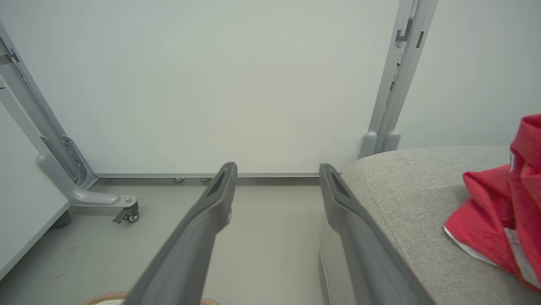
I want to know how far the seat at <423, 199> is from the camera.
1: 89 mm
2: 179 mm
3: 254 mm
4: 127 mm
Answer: 3
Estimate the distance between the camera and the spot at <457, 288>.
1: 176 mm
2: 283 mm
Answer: 1
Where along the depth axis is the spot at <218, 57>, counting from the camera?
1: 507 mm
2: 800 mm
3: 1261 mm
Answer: 1
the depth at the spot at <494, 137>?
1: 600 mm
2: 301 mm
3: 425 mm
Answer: 1
